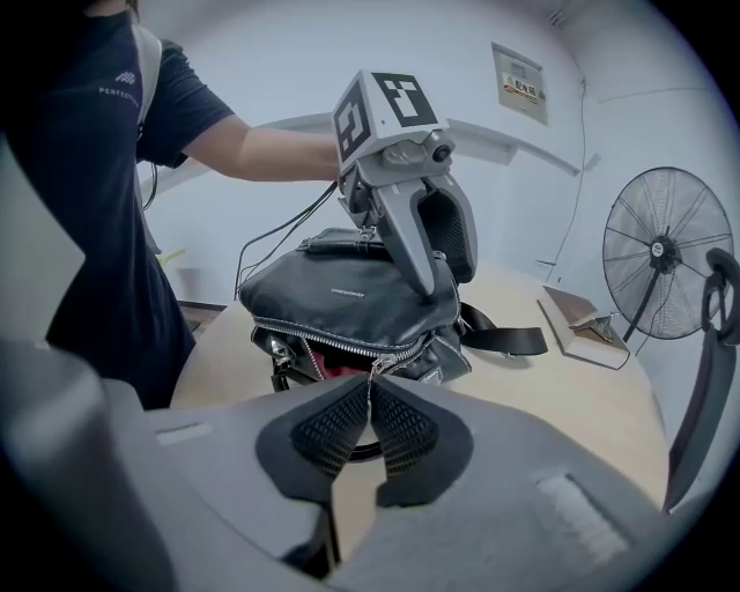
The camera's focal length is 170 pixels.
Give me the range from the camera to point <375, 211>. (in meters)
About 0.143 meters

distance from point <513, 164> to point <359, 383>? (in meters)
About 1.504 meters

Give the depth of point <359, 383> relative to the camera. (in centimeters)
About 9.3 centimeters

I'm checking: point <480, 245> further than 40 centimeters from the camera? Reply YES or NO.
YES

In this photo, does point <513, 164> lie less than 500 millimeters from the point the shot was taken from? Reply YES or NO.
NO

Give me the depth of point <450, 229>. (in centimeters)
About 15.9 centimeters

